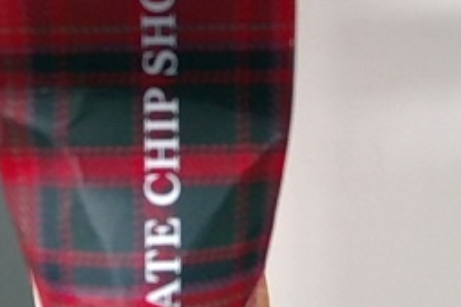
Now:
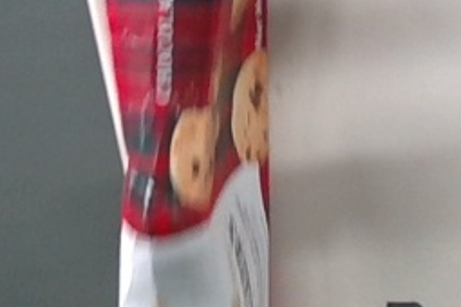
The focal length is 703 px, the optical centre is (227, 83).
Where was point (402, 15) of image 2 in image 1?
hidden
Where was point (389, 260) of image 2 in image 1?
hidden
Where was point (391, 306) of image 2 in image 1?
on the gripper
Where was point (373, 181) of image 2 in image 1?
hidden
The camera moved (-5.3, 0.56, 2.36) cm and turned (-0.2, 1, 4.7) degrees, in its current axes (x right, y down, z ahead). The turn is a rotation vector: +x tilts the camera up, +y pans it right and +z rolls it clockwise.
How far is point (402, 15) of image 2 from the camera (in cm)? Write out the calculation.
Match in image 1: hidden, so can't triangulate
Depth by eye ≈ 23.5 cm
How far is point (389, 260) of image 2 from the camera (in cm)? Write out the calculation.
Match in image 1: hidden, so can't triangulate
Depth by eye ≈ 25.3 cm
